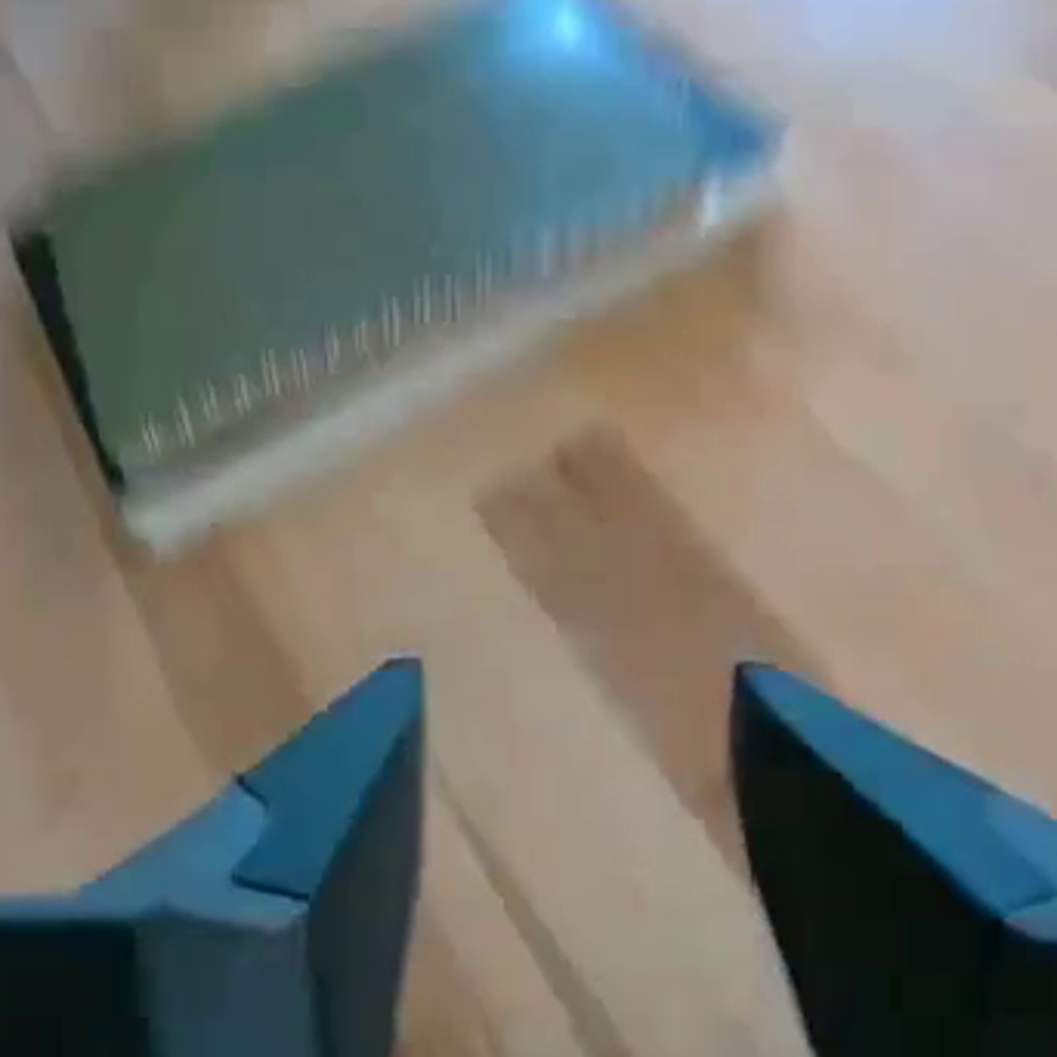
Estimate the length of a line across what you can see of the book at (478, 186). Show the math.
True size ~ 19.6 cm
Opposite edges: (69, 391), (702, 75)
Size in the image = sqrt((702 - 69)**2 + (391 - 75)**2) = 707 px
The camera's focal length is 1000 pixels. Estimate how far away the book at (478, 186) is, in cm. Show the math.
Depth = focal length * true size / size in the image = 1000 * 19.6 / 707 = 27.7 cm
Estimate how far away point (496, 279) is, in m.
0.26
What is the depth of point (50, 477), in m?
0.28
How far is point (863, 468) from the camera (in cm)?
24.1
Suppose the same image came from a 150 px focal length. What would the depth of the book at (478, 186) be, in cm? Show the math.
Depth = focal length * true size / size in the image = 150 * 19.6 / 707 = 4.2 cm
